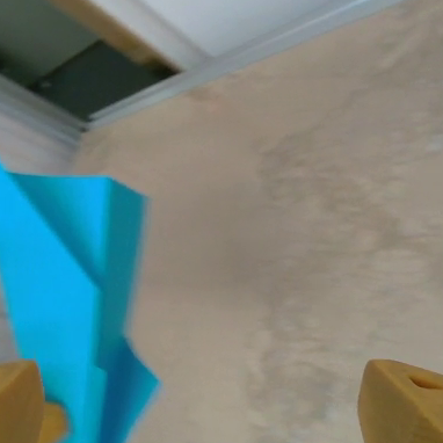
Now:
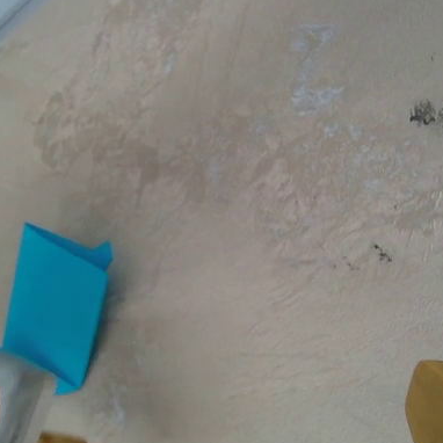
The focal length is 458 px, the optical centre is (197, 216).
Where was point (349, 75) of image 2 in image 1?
out of view
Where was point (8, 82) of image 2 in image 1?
[239, 108]
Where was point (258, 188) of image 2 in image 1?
out of view
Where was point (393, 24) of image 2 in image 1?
out of view
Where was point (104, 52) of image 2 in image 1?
[358, 110]
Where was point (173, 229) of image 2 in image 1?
[403, 303]
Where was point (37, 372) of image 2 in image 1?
moved
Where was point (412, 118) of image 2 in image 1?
out of view
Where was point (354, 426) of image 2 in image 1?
out of view
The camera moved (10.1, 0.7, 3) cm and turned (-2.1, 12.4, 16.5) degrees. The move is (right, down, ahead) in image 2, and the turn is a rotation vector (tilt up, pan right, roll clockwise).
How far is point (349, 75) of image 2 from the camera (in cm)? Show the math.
Same point in image 1: out of view, so can't triangulate
Estimated depth ≈ 25.2 cm
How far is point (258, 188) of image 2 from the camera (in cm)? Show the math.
Same point in image 1: out of view, so can't triangulate
Estimated depth ≈ 28.0 cm
